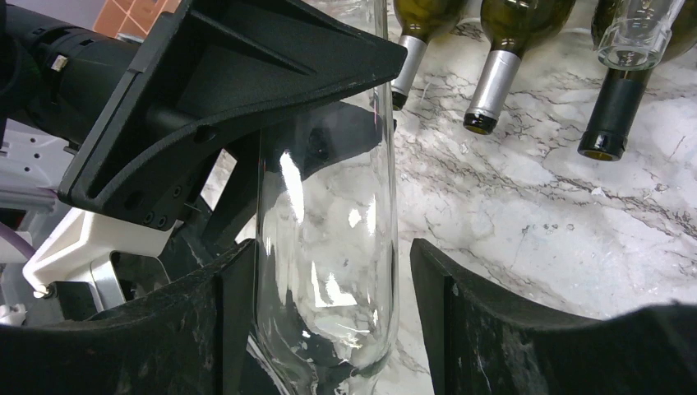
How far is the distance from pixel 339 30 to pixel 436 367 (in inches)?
4.83

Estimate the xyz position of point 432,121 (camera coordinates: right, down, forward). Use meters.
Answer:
(0.089, -0.084, 0.384)

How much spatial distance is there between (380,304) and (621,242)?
0.268m

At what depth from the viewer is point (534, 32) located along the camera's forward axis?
11.63 inches

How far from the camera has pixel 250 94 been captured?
0.130 meters

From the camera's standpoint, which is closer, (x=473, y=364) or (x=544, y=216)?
(x=473, y=364)

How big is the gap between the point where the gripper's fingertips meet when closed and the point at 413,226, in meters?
0.239

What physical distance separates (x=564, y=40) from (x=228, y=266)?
1.217ft

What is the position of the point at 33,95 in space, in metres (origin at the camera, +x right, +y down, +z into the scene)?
(-0.141, -0.046, 0.156)

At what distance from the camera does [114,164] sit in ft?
0.381

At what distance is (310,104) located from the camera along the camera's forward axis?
13.0cm

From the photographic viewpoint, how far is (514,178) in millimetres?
338

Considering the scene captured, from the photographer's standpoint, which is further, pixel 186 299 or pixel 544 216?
pixel 544 216

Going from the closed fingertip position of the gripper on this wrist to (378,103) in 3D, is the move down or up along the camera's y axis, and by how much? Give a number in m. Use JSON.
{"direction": "up", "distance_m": 0.058}

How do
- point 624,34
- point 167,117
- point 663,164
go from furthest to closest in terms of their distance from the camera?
point 663,164 > point 624,34 > point 167,117

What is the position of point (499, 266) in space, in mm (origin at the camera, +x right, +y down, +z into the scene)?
(139, 62, 333)

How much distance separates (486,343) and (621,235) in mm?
300

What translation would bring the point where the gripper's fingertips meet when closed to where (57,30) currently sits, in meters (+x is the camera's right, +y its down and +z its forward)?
(-0.128, -0.096, 0.011)

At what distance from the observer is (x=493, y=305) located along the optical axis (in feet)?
0.256

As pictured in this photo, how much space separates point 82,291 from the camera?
0.143 m

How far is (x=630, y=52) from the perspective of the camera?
0.645 feet

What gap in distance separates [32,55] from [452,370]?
0.207 metres

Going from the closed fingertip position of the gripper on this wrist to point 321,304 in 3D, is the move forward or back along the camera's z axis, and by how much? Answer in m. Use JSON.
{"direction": "back", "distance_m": 0.022}

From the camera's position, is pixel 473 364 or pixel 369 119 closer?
pixel 473 364

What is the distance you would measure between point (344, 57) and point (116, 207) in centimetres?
9.4

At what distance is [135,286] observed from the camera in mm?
161

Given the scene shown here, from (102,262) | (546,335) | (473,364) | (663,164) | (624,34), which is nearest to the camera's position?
(546,335)
